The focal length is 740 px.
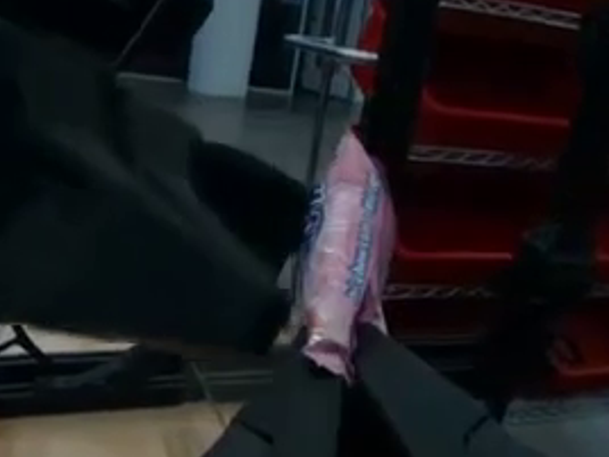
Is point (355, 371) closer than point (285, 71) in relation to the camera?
Yes

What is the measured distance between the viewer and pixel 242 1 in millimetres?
5219

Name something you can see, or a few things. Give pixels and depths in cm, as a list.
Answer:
- pink candy (339, 260): 10.8 cm

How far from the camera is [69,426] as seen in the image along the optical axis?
23.78 inches

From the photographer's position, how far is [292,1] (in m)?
5.28

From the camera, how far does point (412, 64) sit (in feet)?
2.11

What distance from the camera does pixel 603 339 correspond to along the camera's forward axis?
7.421ft

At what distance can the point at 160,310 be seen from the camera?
124mm

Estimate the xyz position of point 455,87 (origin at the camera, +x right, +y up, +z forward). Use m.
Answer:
(0.361, 0.339, 1.797)

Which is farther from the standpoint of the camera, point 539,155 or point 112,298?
point 539,155

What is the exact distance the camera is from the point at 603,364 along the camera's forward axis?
2.20 m

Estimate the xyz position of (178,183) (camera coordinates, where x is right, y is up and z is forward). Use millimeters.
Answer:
(-28, 10, 159)

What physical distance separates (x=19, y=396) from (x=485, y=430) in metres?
0.60

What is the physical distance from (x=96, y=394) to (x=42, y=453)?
82 millimetres

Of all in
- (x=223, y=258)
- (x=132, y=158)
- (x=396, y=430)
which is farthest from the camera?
(x=132, y=158)

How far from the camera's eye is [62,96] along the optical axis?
146 mm

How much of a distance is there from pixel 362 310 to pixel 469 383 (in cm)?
75.5

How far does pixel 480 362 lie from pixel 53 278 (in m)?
0.75
